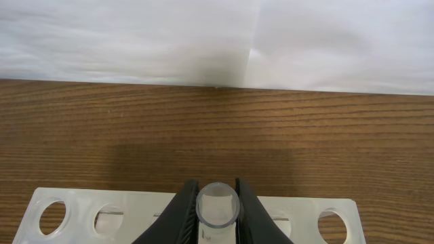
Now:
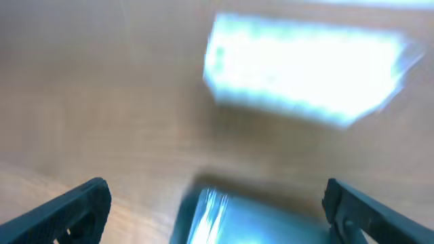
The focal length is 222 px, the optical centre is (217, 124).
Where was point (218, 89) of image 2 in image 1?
out of view
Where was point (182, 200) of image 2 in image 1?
out of view
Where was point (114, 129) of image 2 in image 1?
out of view
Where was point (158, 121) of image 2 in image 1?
out of view
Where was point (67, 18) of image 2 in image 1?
out of view
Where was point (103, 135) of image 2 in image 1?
out of view
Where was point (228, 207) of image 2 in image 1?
out of view
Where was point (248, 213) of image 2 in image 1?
out of view
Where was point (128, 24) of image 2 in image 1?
out of view
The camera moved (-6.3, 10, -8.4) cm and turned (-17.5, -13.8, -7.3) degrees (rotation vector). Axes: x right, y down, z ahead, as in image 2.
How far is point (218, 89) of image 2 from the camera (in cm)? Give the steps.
Same point in image 1: out of view, so can't triangulate
Depth ≈ 31.1 cm
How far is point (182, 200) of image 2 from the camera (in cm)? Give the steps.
Same point in image 1: out of view, so can't triangulate
Depth ≈ 28.6 cm
